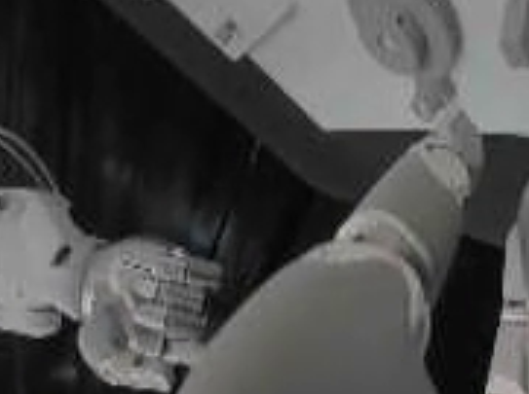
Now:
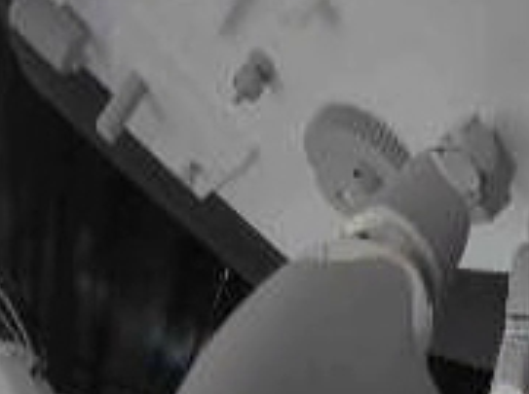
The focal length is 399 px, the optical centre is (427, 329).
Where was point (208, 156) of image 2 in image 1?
[245, 11]
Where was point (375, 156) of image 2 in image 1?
[419, 3]
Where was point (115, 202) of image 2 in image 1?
[142, 76]
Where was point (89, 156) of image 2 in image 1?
[114, 26]
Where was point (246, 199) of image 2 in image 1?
[282, 57]
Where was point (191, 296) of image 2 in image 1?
[217, 169]
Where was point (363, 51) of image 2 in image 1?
out of view
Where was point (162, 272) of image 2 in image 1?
[188, 145]
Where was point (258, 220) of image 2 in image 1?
[292, 80]
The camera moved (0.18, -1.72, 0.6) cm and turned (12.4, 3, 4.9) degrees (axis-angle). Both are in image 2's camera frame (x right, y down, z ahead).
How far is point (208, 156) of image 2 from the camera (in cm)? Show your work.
Match in image 1: (245, 11)
Lens distortion: too large to triangulate
Depth ~ 25.7 cm
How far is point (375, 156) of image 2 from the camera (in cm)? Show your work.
Match in image 1: (419, 3)
Lens distortion: too large to triangulate
Depth ~ 16.2 cm
